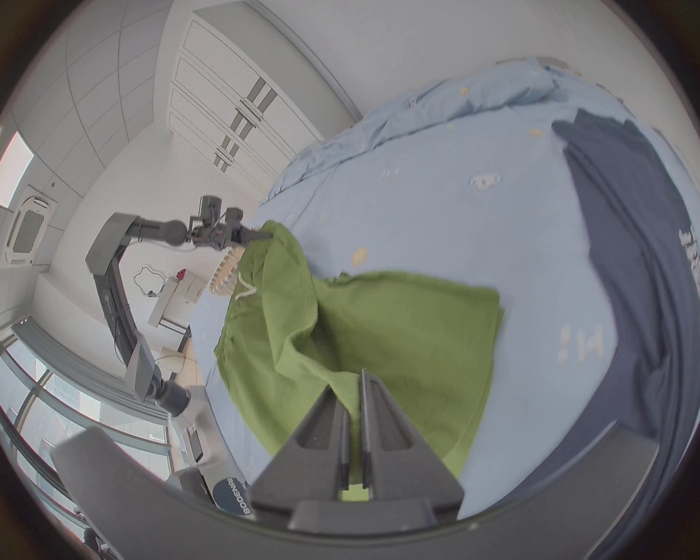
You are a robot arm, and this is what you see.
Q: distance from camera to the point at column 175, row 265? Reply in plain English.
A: It's about 232.0 cm away.
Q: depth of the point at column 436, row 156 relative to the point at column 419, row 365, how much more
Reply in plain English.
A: By about 19.3 cm.
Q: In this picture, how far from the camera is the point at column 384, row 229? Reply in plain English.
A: It's 30.9 cm away.
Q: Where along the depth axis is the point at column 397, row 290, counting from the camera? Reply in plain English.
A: Close to 18.7 cm.
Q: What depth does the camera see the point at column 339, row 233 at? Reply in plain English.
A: Somewhere near 38.4 cm.
